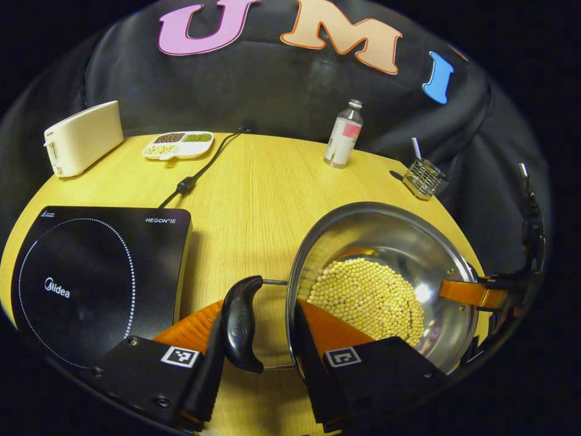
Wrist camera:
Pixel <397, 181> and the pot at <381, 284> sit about 373 millimeters from each other.
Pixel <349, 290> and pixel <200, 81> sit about 619 millimeters from each other.
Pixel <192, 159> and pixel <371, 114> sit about 519 millimeters from each other.
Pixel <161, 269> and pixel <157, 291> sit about 23 millimeters from each other.
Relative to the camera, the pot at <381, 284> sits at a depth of 212 millimeters.
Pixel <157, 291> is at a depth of 114 millimeters.
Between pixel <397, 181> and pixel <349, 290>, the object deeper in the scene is pixel <397, 181>.
